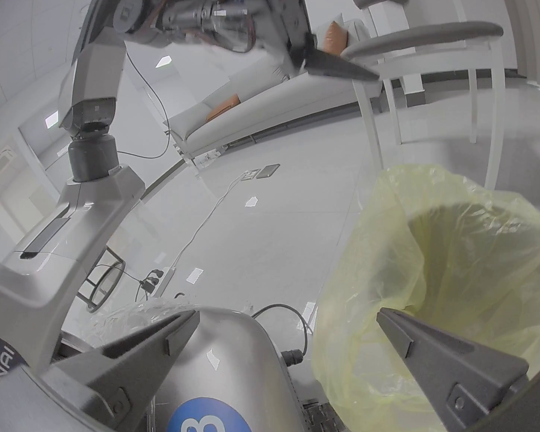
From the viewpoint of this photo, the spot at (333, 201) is 67.7 centimetres away.
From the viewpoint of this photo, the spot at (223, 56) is 201.0 centimetres away.
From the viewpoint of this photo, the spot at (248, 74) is 181.4 centimetres away.
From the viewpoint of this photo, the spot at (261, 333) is 21.6 centimetres away.
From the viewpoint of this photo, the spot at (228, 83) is 213.1 centimetres away.
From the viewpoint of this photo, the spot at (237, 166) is 162.4 centimetres away.
